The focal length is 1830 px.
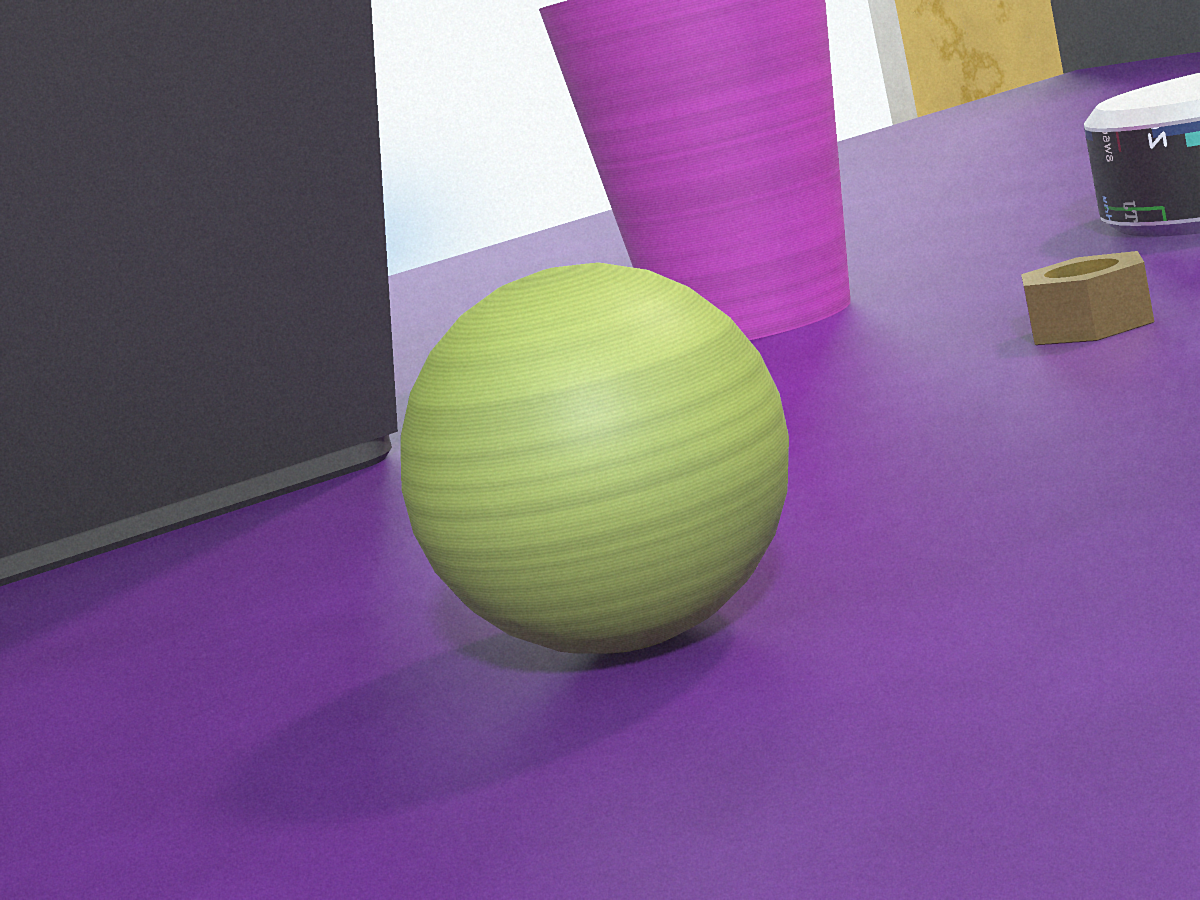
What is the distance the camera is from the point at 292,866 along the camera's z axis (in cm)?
22.2

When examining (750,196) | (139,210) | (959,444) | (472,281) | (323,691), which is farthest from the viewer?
(472,281)

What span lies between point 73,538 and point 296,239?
0.289 ft

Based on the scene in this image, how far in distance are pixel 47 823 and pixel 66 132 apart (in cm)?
15.1

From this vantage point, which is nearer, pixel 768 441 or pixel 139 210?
pixel 768 441

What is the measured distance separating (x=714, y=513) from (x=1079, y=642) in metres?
0.05

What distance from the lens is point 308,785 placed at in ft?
0.81

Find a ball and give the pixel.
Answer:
[594,458]

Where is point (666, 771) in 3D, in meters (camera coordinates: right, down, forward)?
(0.008, 0.039, 0.223)

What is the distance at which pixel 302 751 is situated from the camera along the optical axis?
0.26 meters

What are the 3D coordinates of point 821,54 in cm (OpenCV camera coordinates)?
(5.9, -10.5, 48.3)

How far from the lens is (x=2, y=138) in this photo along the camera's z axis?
0.35m

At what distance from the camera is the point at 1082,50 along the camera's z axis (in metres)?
1.09

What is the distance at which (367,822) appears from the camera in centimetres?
23.0

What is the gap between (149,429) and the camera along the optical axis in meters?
0.41

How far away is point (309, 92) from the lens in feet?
1.22

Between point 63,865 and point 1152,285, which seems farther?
point 1152,285

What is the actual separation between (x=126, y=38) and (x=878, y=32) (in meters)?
5.50
